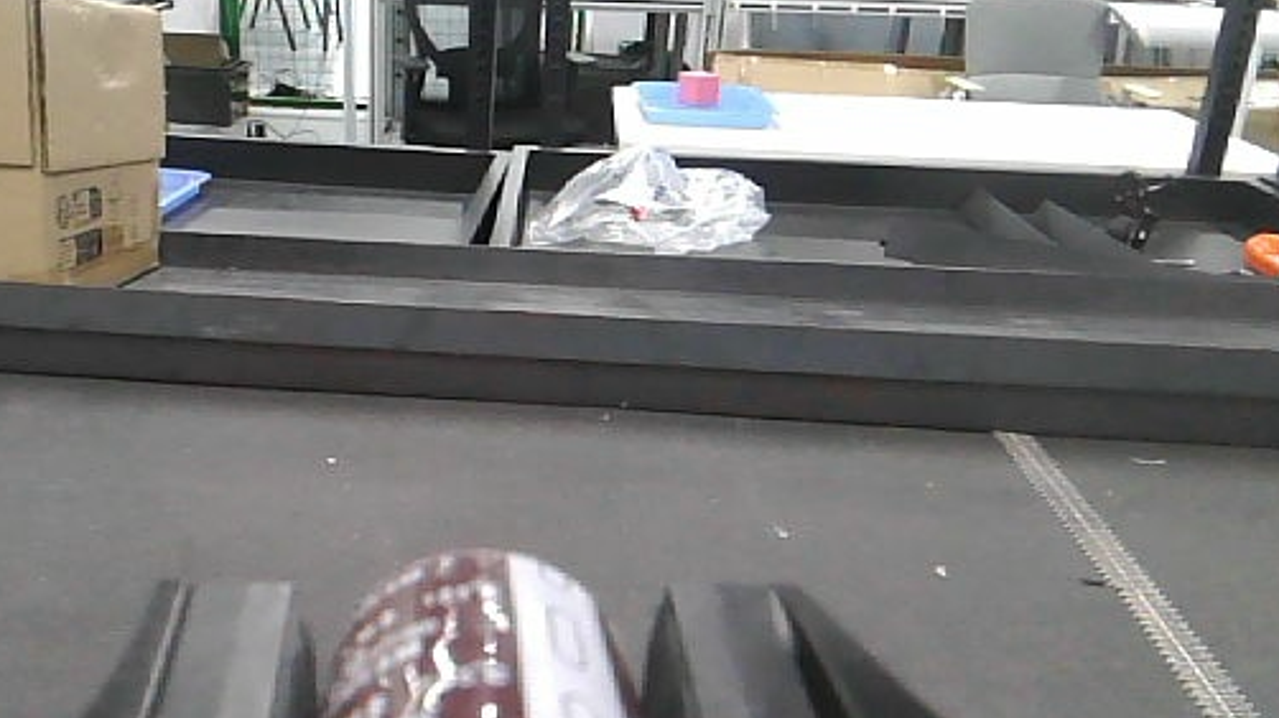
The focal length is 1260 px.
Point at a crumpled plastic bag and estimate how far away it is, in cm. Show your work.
Location: (653, 202)
Edges: (556, 194), (764, 206)
Apparent size = sqrt((764 - 556)^2 + (206 - 194)^2) = 208 px
Real size: about 25.7 cm
Distance from the camera = focal length * real size / apparent size = 1260 * 25.7 / 208 = 155.7 cm
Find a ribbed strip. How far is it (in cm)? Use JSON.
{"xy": [1140, 609], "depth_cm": 70.3}
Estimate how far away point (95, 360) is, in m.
0.965
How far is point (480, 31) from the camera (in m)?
1.763
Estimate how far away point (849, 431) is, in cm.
90.7
